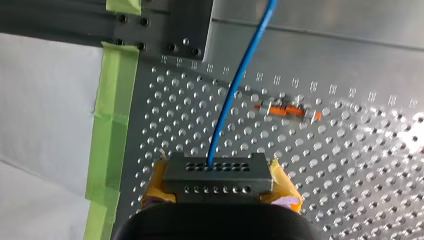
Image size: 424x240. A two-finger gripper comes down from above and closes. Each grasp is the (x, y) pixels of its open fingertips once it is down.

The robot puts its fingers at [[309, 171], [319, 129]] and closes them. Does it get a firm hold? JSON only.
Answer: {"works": false, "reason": "misses"}

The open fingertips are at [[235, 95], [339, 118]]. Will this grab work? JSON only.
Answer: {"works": true}

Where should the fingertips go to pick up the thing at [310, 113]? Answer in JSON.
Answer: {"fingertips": [[278, 129], [290, 87]]}

